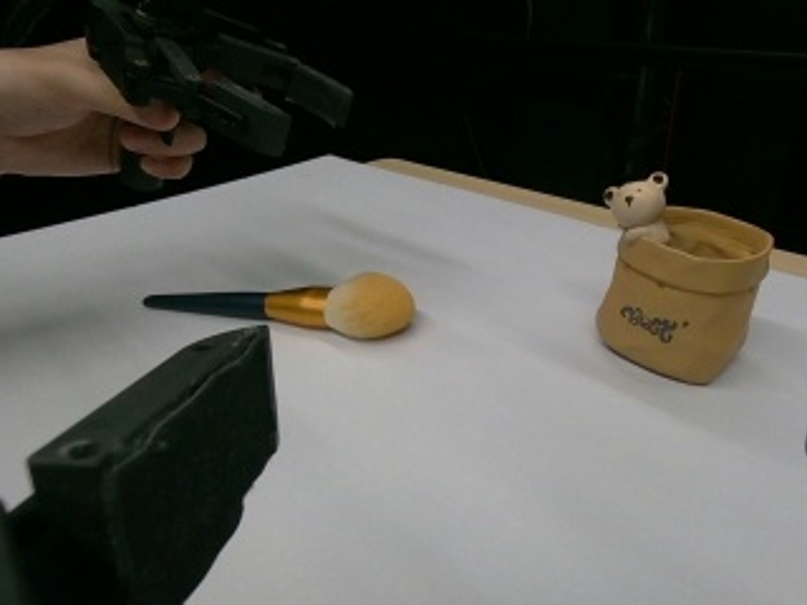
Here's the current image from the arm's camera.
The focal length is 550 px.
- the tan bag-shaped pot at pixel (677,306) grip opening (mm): 72
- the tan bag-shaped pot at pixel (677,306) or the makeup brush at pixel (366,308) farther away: makeup brush
